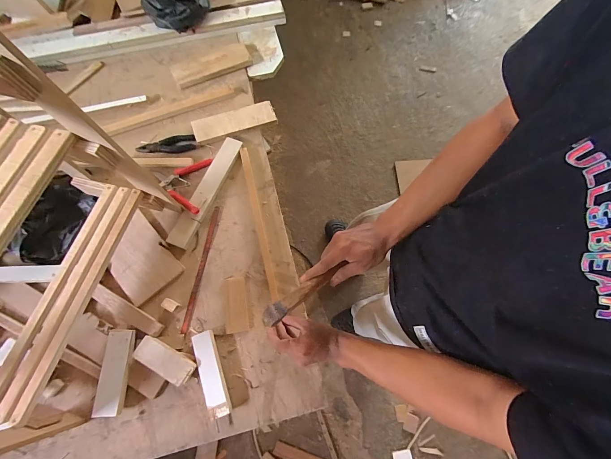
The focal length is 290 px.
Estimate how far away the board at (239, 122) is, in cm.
75.3
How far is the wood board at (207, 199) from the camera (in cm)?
69.3
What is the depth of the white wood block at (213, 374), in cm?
55.3
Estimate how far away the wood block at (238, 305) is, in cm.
60.6
